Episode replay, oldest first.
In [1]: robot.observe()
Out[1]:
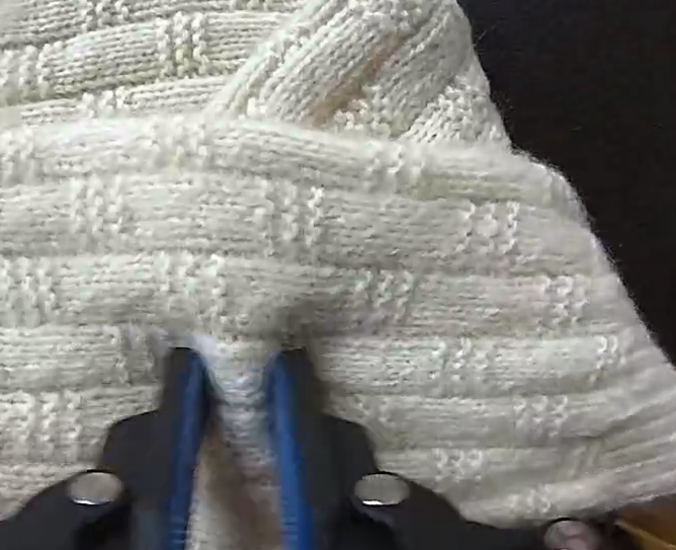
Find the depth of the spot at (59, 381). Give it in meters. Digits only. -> 0.15
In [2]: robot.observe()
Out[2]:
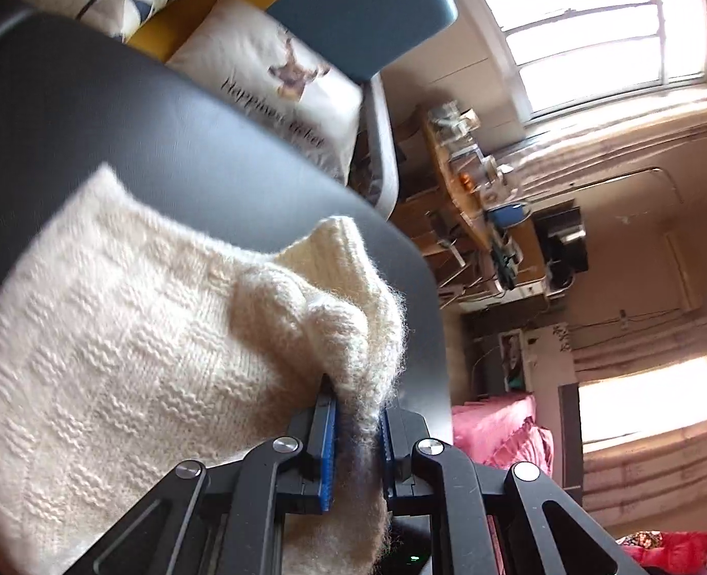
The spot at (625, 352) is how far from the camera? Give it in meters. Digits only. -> 1.95
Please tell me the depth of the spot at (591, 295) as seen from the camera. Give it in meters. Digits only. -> 2.25
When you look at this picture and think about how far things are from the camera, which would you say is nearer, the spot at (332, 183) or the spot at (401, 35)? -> spot at (332, 183)
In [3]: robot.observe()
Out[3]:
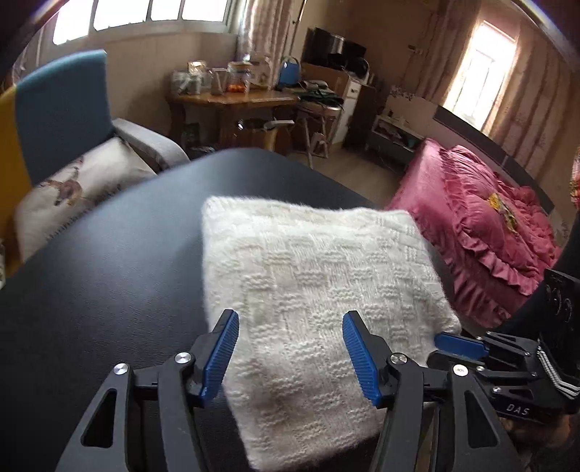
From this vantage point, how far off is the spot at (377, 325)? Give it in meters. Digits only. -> 0.17
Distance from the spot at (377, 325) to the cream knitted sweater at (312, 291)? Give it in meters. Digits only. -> 0.06
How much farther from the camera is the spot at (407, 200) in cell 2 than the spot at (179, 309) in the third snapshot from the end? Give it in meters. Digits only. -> 0.99
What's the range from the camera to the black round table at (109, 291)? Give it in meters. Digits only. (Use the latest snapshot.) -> 0.19
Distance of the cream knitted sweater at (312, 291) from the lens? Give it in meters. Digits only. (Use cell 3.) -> 0.18
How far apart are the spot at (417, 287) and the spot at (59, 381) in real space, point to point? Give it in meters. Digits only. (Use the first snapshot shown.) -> 0.10
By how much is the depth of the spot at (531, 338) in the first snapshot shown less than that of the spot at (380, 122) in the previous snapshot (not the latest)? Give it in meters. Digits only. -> 0.56
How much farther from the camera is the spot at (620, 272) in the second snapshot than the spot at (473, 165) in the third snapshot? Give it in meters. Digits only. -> 0.89
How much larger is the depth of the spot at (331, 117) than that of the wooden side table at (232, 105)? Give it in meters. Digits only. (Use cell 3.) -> 0.63
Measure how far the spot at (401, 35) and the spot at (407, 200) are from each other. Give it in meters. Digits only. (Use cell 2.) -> 0.61
